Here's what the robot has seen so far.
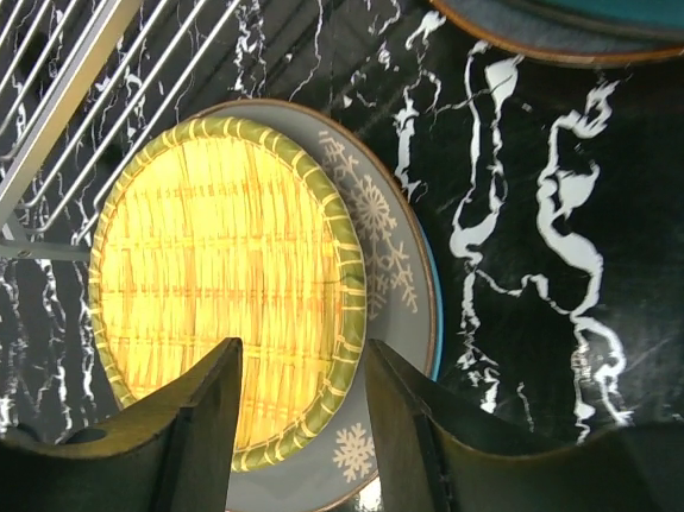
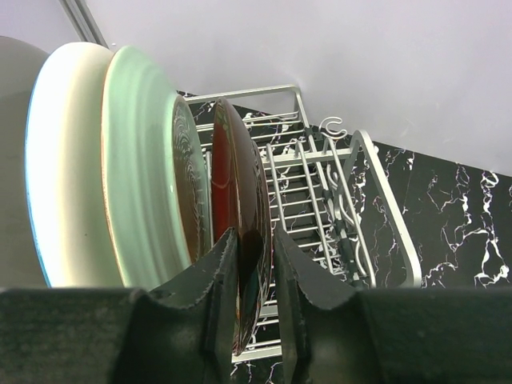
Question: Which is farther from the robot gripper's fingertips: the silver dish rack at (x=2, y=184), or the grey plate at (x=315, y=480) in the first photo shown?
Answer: silver dish rack

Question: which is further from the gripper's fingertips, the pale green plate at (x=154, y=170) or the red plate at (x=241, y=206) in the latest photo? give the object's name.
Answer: pale green plate

